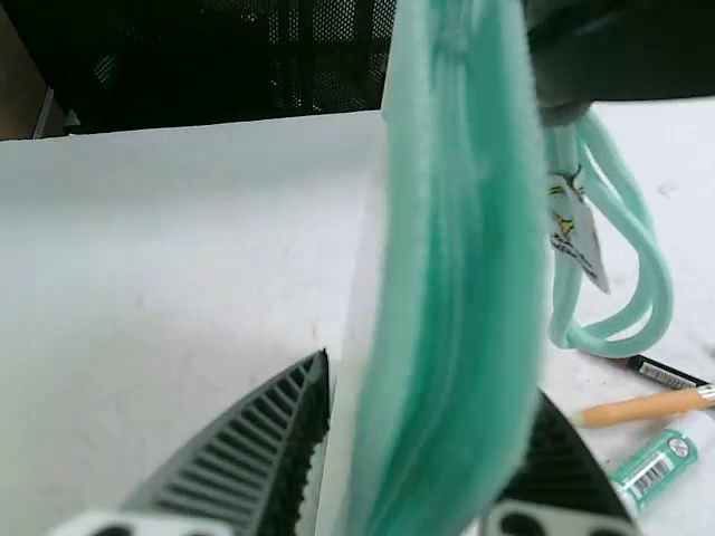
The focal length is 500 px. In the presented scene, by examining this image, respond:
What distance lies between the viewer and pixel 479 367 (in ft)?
0.29

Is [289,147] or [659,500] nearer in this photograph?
[659,500]

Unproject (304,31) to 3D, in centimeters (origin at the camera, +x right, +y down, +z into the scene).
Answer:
(-6.1, -27.4, 58.9)

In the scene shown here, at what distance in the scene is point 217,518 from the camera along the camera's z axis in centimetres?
8.0

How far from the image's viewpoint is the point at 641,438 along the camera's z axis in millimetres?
256

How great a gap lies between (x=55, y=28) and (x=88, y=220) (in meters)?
0.31

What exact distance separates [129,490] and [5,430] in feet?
0.25

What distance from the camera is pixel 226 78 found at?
0.60 m

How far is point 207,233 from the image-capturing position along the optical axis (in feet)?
1.15

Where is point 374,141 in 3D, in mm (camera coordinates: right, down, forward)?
(16, -110, 441)

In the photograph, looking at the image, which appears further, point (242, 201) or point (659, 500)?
point (242, 201)

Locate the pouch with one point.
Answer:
[447, 280]

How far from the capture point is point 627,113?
48.8 cm

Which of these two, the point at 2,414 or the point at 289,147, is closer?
the point at 2,414

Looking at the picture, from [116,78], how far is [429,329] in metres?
0.60

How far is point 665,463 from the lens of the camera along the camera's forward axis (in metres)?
0.23

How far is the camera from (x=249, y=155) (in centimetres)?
41.8

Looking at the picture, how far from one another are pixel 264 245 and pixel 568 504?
288mm
